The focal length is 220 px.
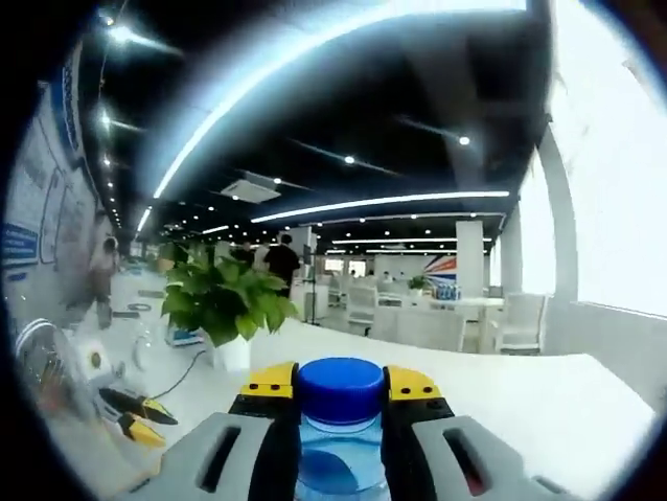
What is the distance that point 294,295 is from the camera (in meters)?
3.803

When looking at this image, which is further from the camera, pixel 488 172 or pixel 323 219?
pixel 323 219

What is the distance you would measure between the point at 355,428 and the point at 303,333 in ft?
3.325

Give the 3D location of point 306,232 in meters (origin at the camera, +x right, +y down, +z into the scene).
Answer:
(-0.569, -0.380, 4.708)

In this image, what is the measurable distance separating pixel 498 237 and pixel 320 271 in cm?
469.8

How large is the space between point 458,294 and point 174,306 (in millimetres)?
3094

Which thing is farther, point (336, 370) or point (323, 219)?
point (323, 219)

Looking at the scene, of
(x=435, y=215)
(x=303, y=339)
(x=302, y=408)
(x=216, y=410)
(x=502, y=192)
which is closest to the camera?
(x=302, y=408)

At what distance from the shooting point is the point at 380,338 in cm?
100.6

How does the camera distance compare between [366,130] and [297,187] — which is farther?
[297,187]

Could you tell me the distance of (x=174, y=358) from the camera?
476 mm

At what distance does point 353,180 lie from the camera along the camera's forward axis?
11.798 feet

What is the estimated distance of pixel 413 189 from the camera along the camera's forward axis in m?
3.627

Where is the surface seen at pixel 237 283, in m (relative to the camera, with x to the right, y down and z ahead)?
(-0.219, 0.075, 0.470)

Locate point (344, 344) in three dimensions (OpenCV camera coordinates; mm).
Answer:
(45, 402, 887)

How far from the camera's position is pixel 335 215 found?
4.914 metres

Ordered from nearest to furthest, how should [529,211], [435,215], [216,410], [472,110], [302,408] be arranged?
[302,408] < [216,410] < [472,110] < [529,211] < [435,215]

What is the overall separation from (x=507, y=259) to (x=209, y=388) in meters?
5.149

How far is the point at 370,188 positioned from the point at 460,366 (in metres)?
3.519

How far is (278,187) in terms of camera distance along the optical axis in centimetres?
386.5

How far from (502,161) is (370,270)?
3701mm

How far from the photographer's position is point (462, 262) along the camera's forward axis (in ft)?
14.613

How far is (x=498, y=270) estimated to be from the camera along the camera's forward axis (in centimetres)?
424.5
